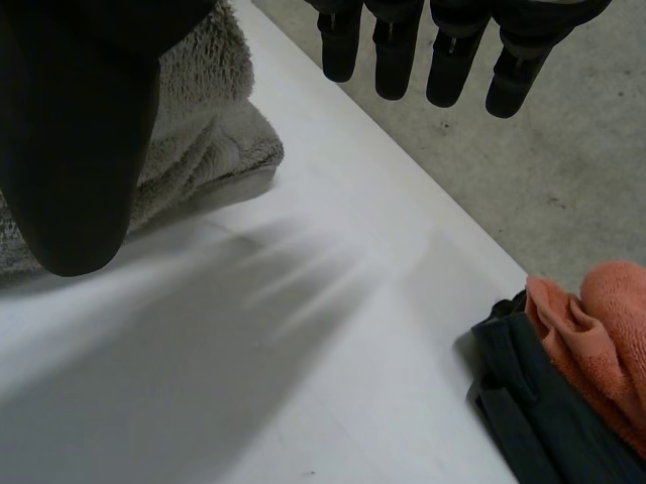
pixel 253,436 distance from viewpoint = 17.2 centimeters
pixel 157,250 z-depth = 20.9 centimeters
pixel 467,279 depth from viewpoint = 45.1 centimeters
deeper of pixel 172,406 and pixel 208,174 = pixel 208,174
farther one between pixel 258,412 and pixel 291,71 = pixel 291,71
